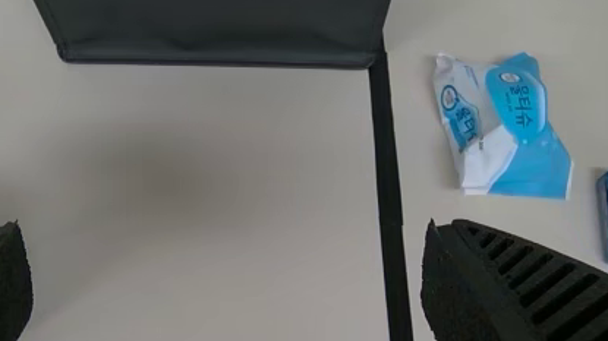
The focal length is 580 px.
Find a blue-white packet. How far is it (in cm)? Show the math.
Location: (509, 151)
Opposite edges: (450, 140), (546, 113)
Size in pixels = √((546 − 450)² + (140 − 113)²) = 100 px
Real size ≈ 7.7 cm
Distance from the camera = focal length × real size / size in pixels = 580 × 7.7 / 100 = 44.7 cm
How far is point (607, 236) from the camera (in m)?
0.463
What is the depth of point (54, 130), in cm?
50.0
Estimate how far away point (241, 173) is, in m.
0.487
